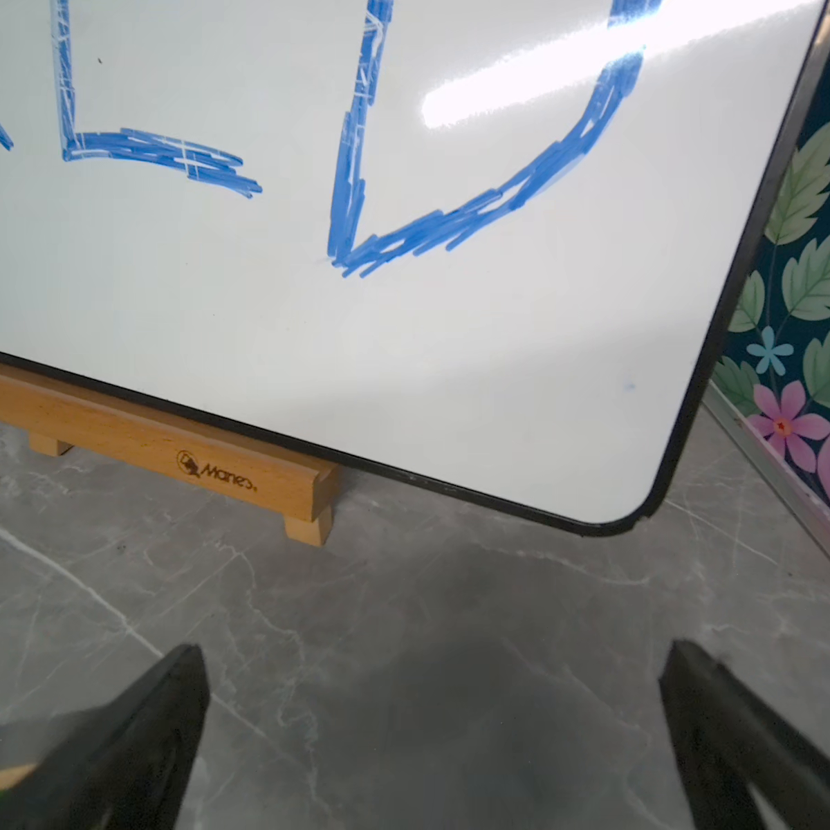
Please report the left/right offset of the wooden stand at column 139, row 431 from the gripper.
left: 12.3cm
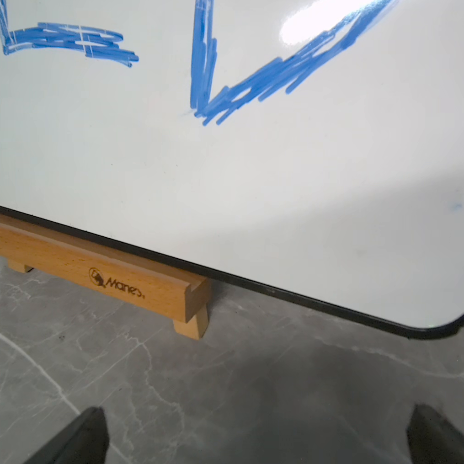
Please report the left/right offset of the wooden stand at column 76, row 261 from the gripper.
left: 10.0cm
